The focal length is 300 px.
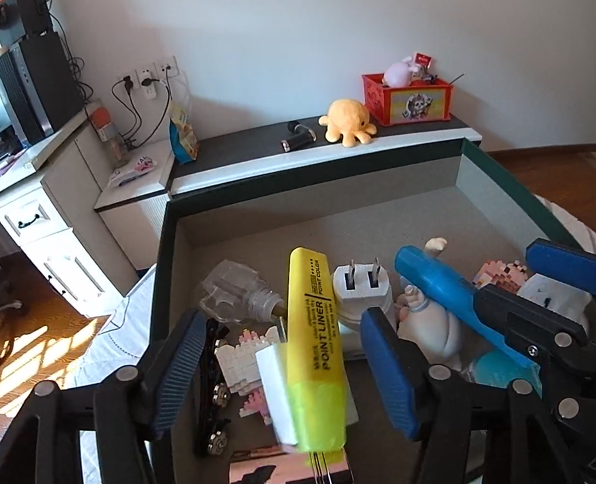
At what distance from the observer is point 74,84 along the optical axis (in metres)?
0.810

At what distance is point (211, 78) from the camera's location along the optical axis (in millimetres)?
1028

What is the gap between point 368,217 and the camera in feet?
0.873

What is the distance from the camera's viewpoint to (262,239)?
259mm

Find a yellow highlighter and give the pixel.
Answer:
(317, 343)

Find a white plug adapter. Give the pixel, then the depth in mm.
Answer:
(358, 289), 149 mm

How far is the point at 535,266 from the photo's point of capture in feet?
0.411

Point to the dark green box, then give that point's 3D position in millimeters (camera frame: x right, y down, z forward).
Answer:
[508,195], at (178, -37, 209)

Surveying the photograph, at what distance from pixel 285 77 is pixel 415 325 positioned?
3.849 ft

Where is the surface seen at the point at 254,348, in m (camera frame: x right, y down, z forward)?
(-0.023, 0.059, 0.159)

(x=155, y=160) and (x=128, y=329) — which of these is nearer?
(x=128, y=329)

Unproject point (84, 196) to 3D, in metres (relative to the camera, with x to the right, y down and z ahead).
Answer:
(-0.725, -0.151, 0.841)

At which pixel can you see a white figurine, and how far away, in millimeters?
(429,333), 145 millimeters

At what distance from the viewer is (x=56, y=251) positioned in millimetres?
796

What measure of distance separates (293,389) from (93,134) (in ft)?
3.952

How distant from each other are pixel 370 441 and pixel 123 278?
1.147m

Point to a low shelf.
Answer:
(336, 151)

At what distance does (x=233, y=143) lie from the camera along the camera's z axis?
3.673 ft

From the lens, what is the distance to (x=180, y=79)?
39.36 inches

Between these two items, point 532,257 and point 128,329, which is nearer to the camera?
point 532,257

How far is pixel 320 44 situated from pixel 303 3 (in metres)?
0.187

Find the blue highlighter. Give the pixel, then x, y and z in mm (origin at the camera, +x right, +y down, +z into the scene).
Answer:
(449, 291), at (81, 27, 146)

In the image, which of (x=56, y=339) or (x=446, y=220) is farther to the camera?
(x=56, y=339)
